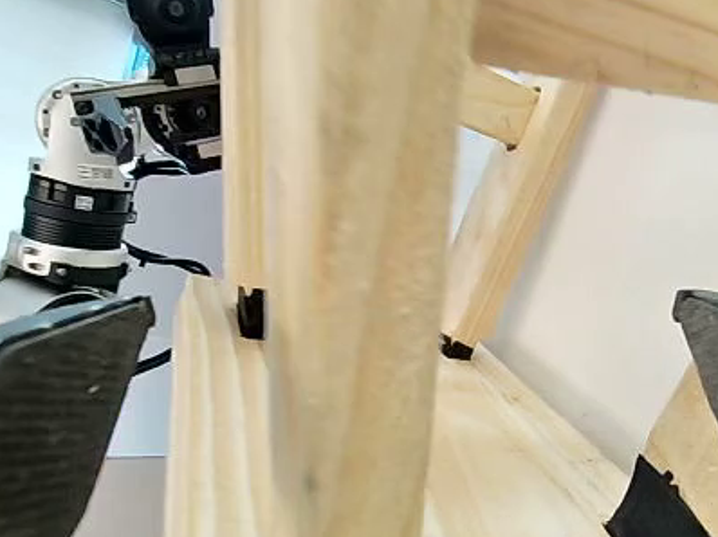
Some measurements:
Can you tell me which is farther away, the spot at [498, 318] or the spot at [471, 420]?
the spot at [498, 318]

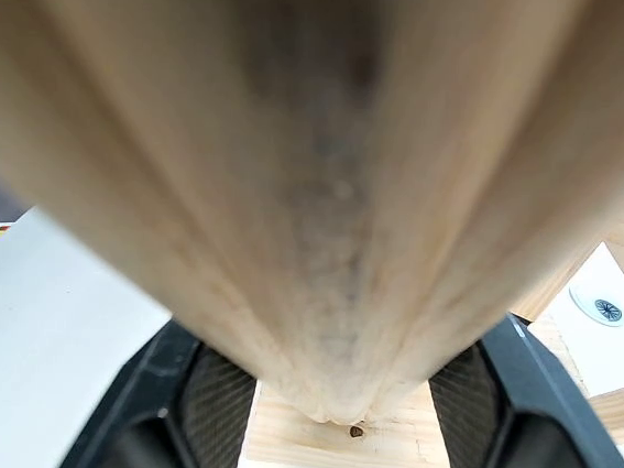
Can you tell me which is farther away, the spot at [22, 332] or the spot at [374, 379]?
the spot at [22, 332]

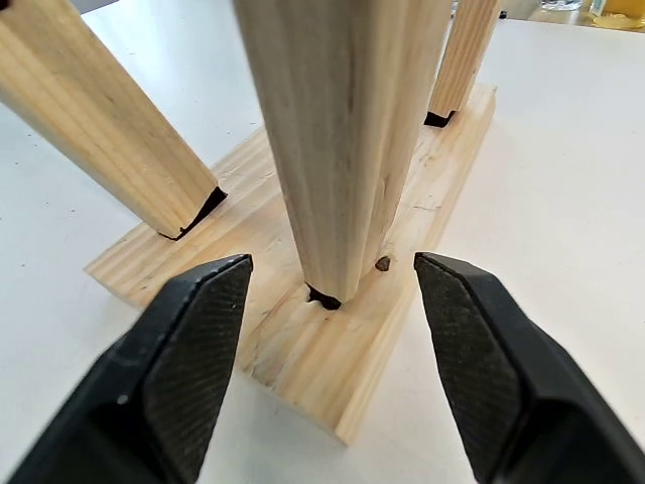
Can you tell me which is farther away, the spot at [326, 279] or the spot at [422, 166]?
the spot at [422, 166]

